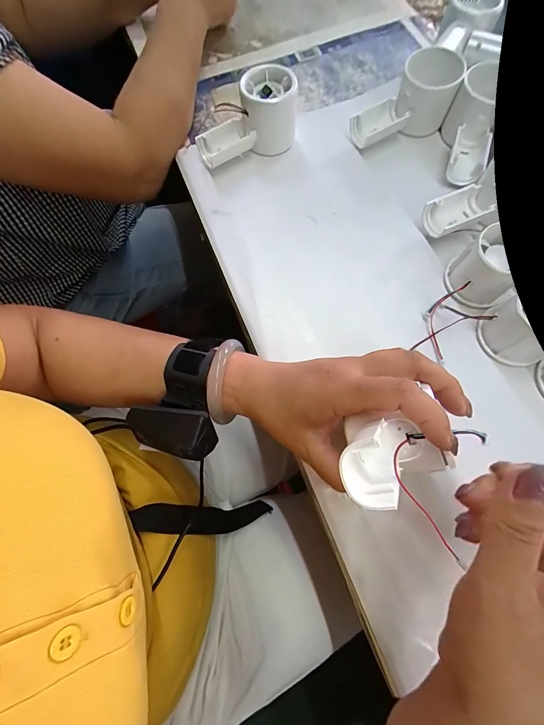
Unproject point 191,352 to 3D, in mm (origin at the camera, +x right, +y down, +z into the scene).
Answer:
(-63, -8, 252)

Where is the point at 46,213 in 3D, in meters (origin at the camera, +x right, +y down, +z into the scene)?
(-0.276, -0.182, 0.390)

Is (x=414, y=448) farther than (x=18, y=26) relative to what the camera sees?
No

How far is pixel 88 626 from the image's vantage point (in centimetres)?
15.4

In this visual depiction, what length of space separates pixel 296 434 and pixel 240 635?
0.25m

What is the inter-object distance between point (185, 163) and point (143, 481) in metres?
0.34

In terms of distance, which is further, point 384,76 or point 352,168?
point 384,76

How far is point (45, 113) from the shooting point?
270 millimetres

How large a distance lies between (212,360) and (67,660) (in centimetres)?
17.6

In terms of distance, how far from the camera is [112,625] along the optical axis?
16.2 centimetres

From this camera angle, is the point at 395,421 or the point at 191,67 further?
the point at 191,67

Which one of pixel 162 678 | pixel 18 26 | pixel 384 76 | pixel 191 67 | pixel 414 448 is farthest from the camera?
pixel 18 26

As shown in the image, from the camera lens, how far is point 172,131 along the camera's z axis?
0.34 metres

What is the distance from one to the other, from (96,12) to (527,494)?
71.0 cm

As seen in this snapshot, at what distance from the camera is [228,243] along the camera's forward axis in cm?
34.4

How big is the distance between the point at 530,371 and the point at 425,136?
0.29 metres

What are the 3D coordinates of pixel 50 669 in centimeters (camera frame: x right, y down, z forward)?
(-9.6, 13.4, 13.9)

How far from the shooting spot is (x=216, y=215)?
34.0 cm

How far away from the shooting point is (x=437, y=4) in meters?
0.44

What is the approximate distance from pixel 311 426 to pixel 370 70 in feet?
1.54

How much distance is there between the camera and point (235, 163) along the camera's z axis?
36.0 centimetres

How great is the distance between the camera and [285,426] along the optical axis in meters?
0.22

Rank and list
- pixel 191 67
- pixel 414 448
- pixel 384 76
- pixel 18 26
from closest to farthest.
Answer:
1. pixel 414 448
2. pixel 191 67
3. pixel 384 76
4. pixel 18 26
